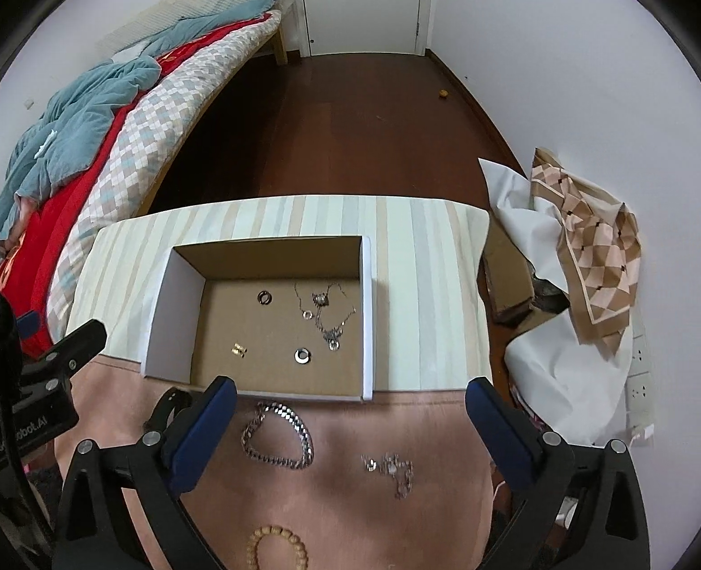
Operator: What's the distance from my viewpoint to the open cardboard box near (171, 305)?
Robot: Roughly 8.3 inches.
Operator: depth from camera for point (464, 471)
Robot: Roughly 7.5 inches.
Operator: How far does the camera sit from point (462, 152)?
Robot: Roughly 39.3 inches.
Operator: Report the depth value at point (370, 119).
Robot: Roughly 43.3 inches.
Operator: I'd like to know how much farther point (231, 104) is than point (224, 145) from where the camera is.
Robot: Roughly 7.4 inches.
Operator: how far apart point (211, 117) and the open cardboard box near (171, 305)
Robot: Roughly 59.8 inches.
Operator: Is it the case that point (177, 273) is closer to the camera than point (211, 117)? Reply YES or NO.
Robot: YES.
